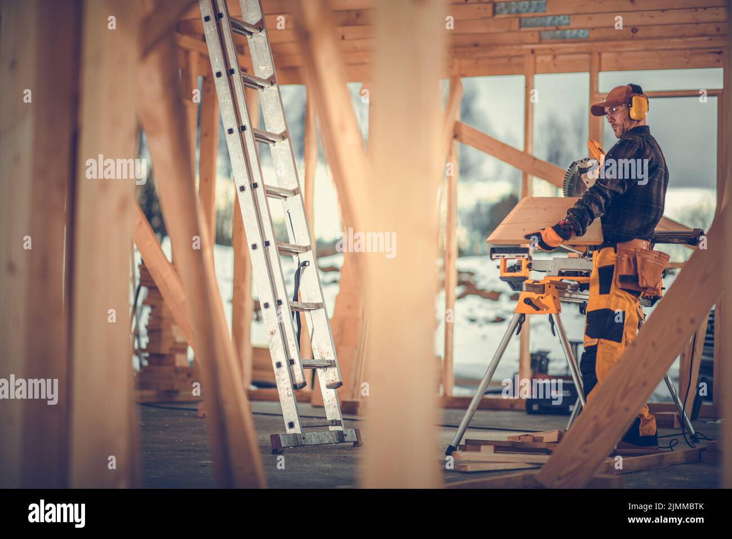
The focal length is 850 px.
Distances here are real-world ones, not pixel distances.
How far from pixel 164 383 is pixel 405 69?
23.6 feet

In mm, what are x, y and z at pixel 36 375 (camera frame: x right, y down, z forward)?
(-1241, 400, 3199)

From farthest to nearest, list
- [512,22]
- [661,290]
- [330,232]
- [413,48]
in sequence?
[330,232], [512,22], [661,290], [413,48]

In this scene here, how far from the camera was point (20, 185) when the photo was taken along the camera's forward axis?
325 centimetres

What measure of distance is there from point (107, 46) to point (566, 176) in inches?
128

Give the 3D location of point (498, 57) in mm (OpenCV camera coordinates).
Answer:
(1412, -2267, 9086)

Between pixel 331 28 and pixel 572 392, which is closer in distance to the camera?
pixel 331 28

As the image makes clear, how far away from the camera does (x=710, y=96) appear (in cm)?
874

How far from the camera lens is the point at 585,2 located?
25.5 ft

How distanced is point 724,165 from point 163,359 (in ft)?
19.6

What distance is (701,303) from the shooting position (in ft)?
10.4

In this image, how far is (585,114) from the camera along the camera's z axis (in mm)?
9758

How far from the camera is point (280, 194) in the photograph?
512cm

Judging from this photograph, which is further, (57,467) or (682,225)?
(682,225)

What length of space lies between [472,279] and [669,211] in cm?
368

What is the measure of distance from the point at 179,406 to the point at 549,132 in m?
5.43

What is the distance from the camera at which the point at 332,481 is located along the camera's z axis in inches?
159

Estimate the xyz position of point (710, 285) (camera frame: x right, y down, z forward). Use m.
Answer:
(1.28, 0.06, 3.17)

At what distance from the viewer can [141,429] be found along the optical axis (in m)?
6.26

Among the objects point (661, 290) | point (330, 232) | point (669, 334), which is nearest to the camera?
point (669, 334)

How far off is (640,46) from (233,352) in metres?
6.51

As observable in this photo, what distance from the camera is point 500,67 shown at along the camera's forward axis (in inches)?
364

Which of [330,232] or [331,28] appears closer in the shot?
[331,28]
